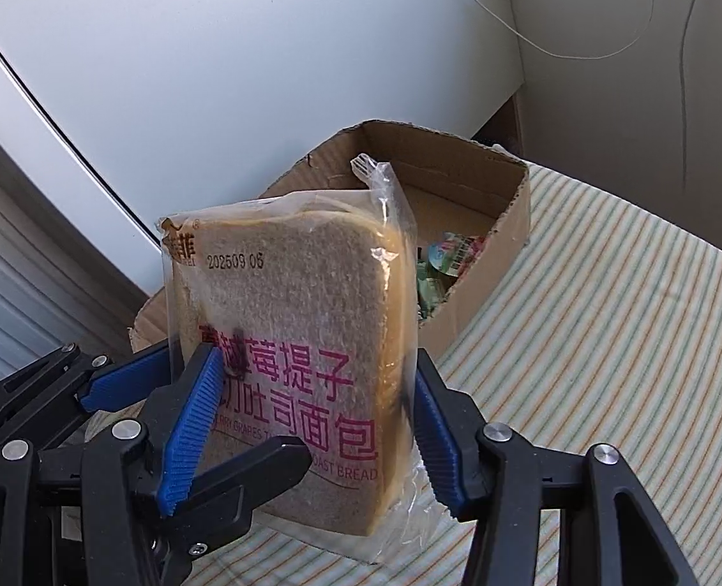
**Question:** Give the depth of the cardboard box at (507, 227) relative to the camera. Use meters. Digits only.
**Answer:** 0.215

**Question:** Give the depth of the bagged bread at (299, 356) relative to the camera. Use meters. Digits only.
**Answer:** 0.101

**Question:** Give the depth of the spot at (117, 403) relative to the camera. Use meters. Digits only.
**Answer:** 0.126

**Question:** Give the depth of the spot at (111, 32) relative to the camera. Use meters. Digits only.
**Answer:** 0.197

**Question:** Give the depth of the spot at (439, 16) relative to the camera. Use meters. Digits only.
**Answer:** 0.400

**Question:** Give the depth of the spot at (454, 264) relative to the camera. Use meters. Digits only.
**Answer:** 0.248

